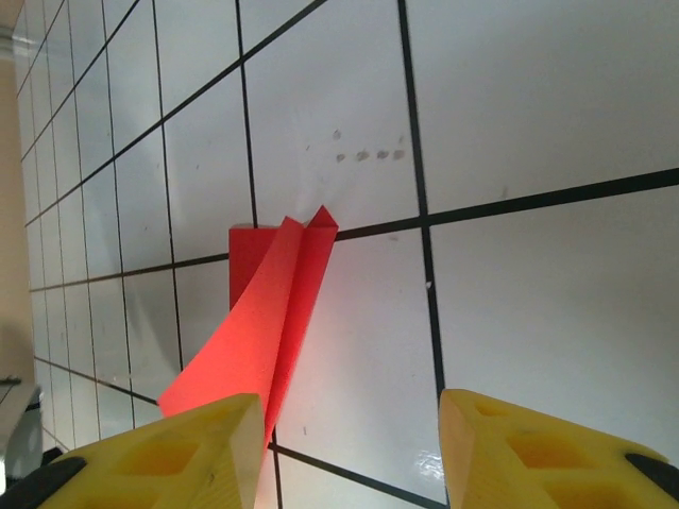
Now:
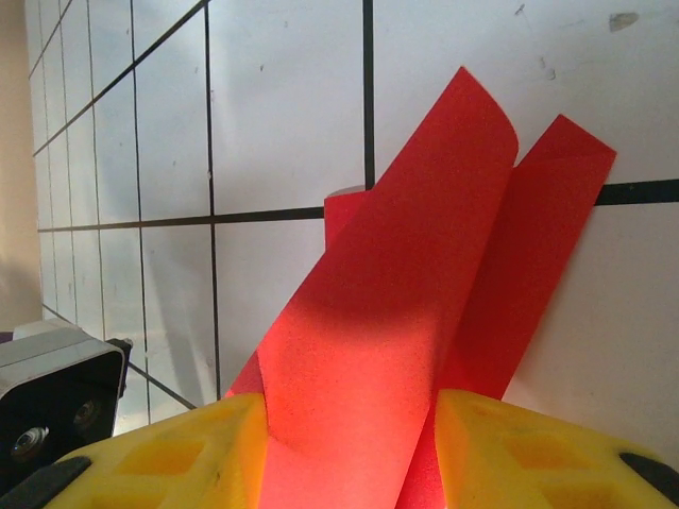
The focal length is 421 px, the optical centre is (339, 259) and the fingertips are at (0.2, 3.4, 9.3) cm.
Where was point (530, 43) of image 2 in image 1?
[312, 165]
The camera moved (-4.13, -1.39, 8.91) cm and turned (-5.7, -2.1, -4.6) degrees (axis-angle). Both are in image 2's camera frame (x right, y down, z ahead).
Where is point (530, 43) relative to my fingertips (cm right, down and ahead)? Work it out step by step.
Match in image 1: (312, 165)
Lens distortion: small
Without the rotation = (312, 165) rotated by (5.7, 2.1, 4.6) degrees = (336, 119)
Parallax in x = 336 - 530 = -194 px
Pixels from centre = 336 - 339 = -3 px
Depth = (focal length × move right - pixels from centre × move ahead) / parallax = (421 × (-4.13) - (-3) × 8.91) / (-194) = (-1738.73 - (-26.73)) / (-194) = -1712 / (-194) = 8.8 cm
Right of the camera = (x - centre x) × depth / focal length = (530 - 339) × 8.8 / 421 = 4.0 cm
Down from the camera = (y - centre y) × depth / focal length = (43 - 259) × 8.8 / 421 = -4.5 cm
From the fingertips = (right, down, depth) - fingertips = (4.0, -4.5, 8.8) - (0.2, 3.4, 9.3) = (3.8, -7.9, -0.5) cm
Between the fingers? no
